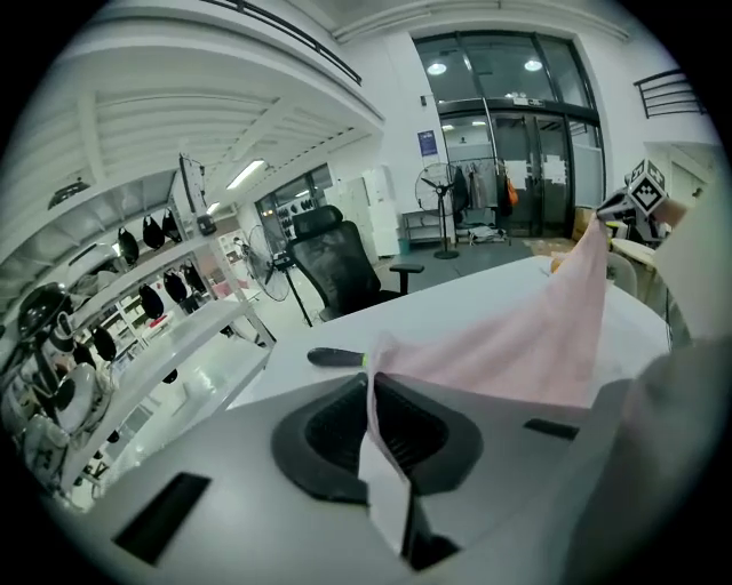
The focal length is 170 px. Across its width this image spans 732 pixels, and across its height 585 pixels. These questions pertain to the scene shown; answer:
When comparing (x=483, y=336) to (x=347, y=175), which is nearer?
(x=483, y=336)

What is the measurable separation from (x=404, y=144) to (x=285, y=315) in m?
3.718

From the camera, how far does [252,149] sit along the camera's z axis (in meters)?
2.079

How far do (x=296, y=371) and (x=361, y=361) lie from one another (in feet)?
0.582

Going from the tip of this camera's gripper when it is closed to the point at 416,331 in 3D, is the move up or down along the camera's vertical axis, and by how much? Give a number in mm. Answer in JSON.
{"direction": "down", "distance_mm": 49}

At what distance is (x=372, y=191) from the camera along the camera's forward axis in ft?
9.728

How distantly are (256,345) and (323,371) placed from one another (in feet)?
3.255

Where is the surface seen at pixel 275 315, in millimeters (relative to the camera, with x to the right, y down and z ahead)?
(-1578, 417, 2761)

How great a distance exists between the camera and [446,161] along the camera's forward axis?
2459mm

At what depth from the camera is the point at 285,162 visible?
3.399 metres

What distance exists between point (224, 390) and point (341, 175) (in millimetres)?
4001

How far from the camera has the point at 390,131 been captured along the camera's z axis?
2.513 m

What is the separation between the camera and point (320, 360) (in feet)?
1.226

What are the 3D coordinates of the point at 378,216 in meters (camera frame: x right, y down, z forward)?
(0.213, -1.412, 3.065)

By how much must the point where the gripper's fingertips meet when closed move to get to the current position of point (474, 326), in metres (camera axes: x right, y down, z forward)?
(0.259, 0.032, 0.274)

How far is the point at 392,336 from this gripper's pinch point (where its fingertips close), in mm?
332

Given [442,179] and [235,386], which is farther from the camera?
[442,179]

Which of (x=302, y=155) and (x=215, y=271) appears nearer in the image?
(x=302, y=155)

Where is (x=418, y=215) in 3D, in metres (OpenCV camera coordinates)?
(0.987, -1.473, 3.079)

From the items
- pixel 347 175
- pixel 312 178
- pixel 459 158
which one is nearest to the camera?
pixel 459 158

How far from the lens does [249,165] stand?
6.793ft

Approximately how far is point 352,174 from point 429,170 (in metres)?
1.552

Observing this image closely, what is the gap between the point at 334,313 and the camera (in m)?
0.816

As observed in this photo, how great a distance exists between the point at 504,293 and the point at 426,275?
6.271ft

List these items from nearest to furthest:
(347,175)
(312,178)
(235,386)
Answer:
(235,386)
(347,175)
(312,178)

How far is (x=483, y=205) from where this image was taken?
263.2cm

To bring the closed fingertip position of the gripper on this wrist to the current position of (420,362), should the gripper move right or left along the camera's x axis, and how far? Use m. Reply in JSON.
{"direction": "right", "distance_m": 0.088}
